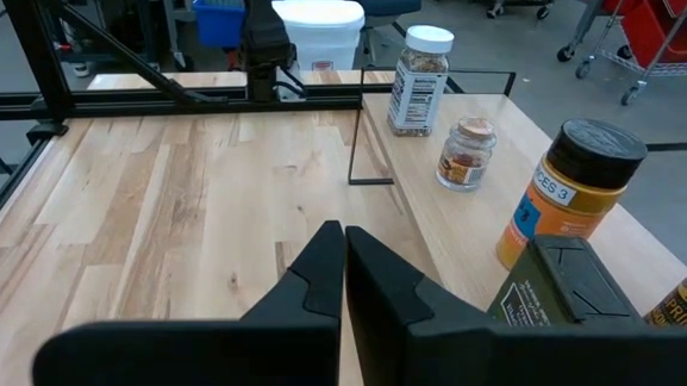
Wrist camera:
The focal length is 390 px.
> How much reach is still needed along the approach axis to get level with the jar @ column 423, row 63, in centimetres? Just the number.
29.2
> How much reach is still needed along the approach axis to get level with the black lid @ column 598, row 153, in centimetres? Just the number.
10.8
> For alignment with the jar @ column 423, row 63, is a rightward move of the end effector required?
Yes
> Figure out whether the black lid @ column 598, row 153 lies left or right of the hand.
right
